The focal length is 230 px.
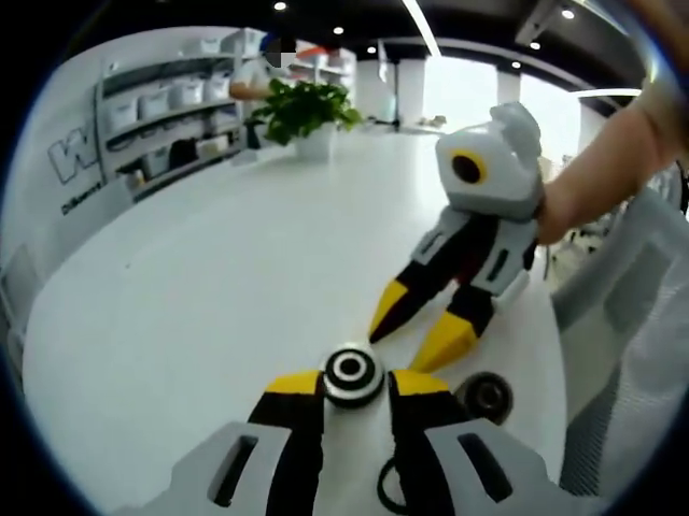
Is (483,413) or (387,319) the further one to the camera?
(387,319)

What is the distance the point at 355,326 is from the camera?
18.2cm

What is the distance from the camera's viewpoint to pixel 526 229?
0.387 feet

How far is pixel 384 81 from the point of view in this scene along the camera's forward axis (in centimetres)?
156.2

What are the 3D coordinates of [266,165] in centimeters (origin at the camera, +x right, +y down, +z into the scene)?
(-30.3, -35.3, 72.0)

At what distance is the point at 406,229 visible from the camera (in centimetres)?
30.7

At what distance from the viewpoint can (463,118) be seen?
3.647m

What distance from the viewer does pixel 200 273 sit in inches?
9.49

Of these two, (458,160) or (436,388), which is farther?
(458,160)

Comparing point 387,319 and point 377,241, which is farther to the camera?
point 377,241

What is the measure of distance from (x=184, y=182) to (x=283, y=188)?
624 millimetres

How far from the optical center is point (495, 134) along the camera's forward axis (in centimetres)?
10.5

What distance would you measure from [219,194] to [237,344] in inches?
19.02

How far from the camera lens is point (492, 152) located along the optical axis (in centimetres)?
10.9

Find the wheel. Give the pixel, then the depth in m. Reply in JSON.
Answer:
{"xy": [354, 374], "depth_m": 0.128}

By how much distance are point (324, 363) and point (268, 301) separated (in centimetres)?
9.8

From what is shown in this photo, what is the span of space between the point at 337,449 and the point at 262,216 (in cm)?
35.0

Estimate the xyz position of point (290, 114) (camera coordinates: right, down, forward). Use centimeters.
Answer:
(-18.8, -46.0, 57.5)

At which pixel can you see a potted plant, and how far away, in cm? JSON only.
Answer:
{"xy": [304, 108], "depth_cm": 56.5}
